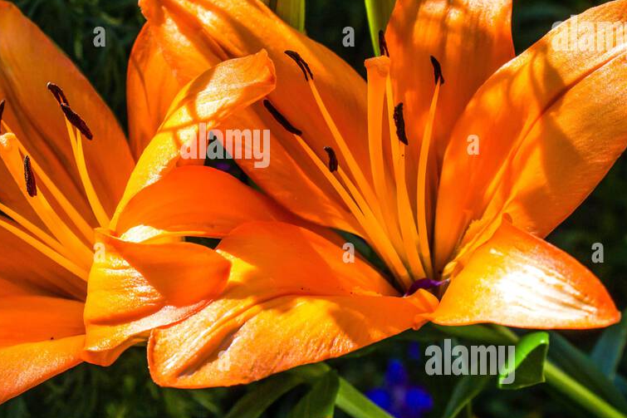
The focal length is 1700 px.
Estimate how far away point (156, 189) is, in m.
0.444
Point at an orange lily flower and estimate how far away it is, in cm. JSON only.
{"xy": [409, 164], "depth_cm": 48.5}
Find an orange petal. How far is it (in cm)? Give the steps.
Position in the image: (280, 312)
Opposite edges: (146, 351), (427, 292)
Size in pixels = √((427 − 146)² + (351 − 292)²) = 287 px
Physical size ≈ 7.3 cm
Depth = focal length × physical size / size in pixels = 1700 × 7.3 / 287 = 43.2 cm
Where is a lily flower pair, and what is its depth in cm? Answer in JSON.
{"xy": [282, 244], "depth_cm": 45.5}
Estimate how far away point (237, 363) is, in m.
0.417
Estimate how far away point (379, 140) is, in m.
0.471
